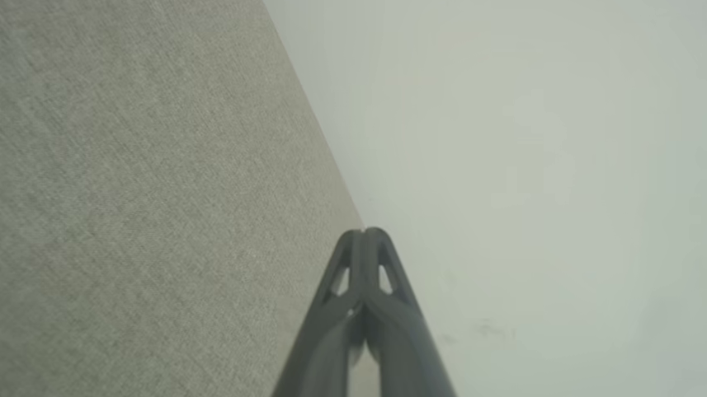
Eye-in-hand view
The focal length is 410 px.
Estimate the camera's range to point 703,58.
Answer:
About 540 mm
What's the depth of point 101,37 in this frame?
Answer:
About 198 mm
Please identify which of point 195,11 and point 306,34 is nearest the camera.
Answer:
Point 195,11
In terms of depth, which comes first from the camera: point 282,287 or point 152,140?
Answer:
Point 152,140
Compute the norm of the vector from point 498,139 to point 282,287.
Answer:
About 490 mm
